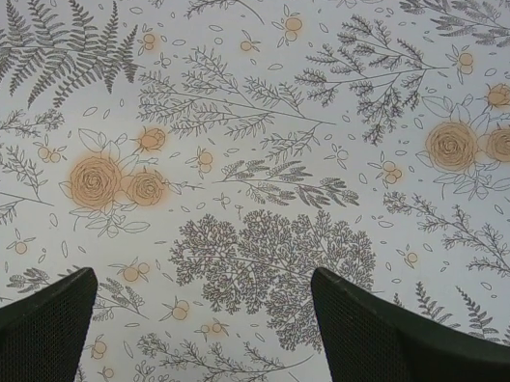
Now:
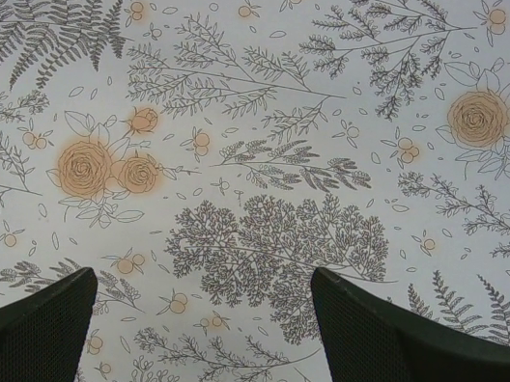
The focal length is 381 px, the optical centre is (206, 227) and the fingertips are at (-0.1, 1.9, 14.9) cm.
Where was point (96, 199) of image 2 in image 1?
[105, 210]
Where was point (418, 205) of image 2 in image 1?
[402, 222]
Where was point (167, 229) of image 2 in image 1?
[171, 239]
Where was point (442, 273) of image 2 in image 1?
[424, 284]
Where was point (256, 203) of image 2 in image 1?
[254, 217]
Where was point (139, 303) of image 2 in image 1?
[143, 309]
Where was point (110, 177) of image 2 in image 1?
[119, 191]
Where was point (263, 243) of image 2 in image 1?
[261, 254]
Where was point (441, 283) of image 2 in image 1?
[424, 293]
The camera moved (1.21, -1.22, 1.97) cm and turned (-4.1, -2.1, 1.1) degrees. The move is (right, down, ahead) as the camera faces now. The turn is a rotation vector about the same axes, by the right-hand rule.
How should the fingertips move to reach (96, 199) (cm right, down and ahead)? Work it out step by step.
In image 1: (105, 210)
Lens distortion: small
Without the rotation = (105, 210) rotated by (4.1, 2.1, -1.1) degrees = (119, 185)
Parallax in x = 119 - 96 = 23 px
Pixels from centre = 119 - 206 = -87 px
Depth = (focal length * move right - pixels from centre * move ahead) / parallax = (381 * 1.21 - (-87) * 1.97) / 23 = (461.01 - (-171.39)) / 23 = 632.4 / 23 = 27.5 cm
Right of the camera = (x - centre x) * depth / focal length = (96 - 206) * 27.5 / 381 = -7.9 cm
Down from the camera = (y - centre y) * depth / focal length = (199 - 227) * 27.5 / 381 = -2.0 cm
From the fingertips = (right, down, depth) - fingertips = (-7.9, -2.0, 27.5) - (-0.1, 1.9, 14.9) = (-7.8, -3.9, 12.6) cm
Between the fingers? no
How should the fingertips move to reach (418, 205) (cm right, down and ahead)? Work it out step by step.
In image 1: (402, 222)
Lens distortion: small
Without the rotation = (402, 222) rotated by (4.1, 2.1, -1.1) degrees = (420, 190)
Parallax in y = 190 - 205 = -15 px
Pixels from centre = 190 - 227 = -37 px
Depth = (focal length * move down - pixels from centre * move ahead) / parallax = (381 * (-1.22) - (-37) * 1.97) / (-15) = (-464.82 - (-72.89)) / (-15) = -391.93 / (-15) = 26.1 cm
Right of the camera: about 14.7 cm
Down from the camera: about -1.5 cm
From the fingertips = (right, down, depth) - fingertips = (14.7, -1.5, 26.1) - (-0.1, 1.9, 14.9) = (14.8, -3.4, 11.2) cm
Between the fingers? no
